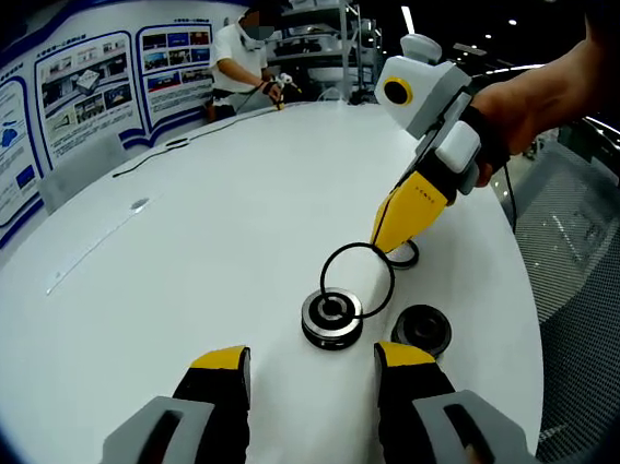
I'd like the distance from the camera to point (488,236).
0.228 m
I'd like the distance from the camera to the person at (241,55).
1.104 m
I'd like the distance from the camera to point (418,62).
0.132 m
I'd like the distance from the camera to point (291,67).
2.622 m
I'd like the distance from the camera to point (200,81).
1.908 m
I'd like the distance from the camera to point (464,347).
0.128 m
